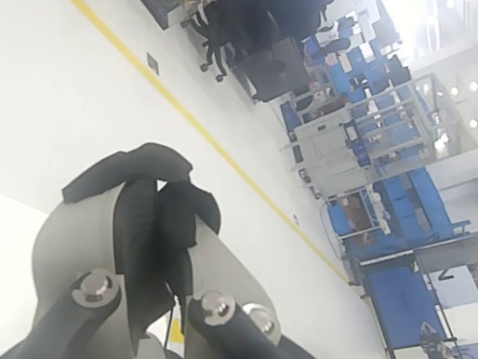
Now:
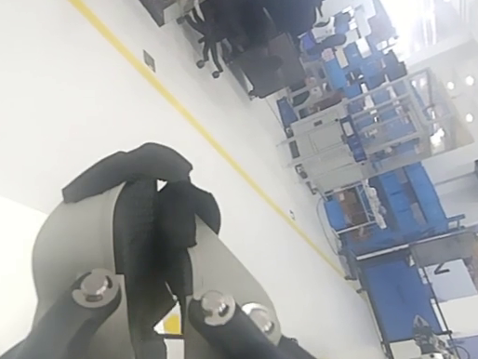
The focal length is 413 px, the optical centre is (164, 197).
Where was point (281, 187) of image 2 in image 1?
[284, 191]
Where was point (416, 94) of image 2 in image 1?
[420, 99]
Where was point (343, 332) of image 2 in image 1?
[347, 338]
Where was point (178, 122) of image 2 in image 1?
[181, 125]
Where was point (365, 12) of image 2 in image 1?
[370, 17]
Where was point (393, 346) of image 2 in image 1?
[398, 353]
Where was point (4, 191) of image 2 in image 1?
[6, 192]
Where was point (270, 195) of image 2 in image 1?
[273, 200]
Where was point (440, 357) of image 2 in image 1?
out of view
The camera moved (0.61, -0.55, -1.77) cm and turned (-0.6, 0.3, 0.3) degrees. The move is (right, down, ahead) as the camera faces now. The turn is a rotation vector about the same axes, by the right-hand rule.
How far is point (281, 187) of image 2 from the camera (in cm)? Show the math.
Match in image 1: (284, 191)
Lens distortion: small
Corrected for the turn = (284, 191) rotated by (0.6, -0.3, -0.3) degrees = (282, 186)
Parallax in x = 282 − 281 = 1 px, too small to triangulate
Depth by eye ≈ 477.0 cm
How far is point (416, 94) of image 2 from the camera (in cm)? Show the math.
Match in image 1: (420, 99)
Lens distortion: small
Corrected for the turn = (420, 99) rotated by (0.6, -0.3, -0.3) degrees = (417, 93)
Parallax in x = 417 − 416 = 1 px, too small to triangulate
Depth by eye ≈ 563.1 cm
